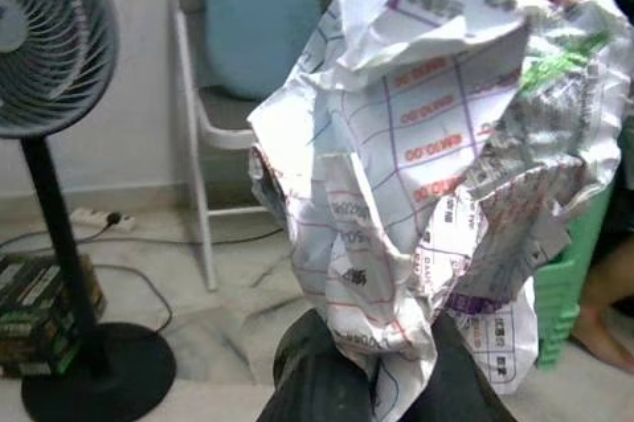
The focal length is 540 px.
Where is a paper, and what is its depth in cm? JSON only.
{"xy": [438, 130], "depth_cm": 6.3}
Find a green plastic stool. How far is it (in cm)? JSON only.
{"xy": [559, 282], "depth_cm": 98.3}
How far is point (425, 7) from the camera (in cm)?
6.3
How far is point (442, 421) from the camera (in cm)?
6.0
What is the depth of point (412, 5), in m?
0.063
